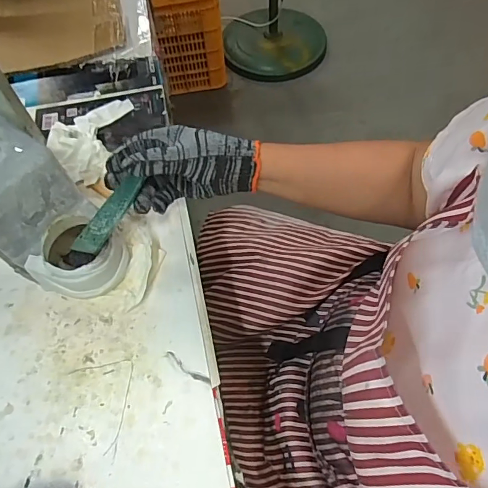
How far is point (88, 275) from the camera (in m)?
0.41
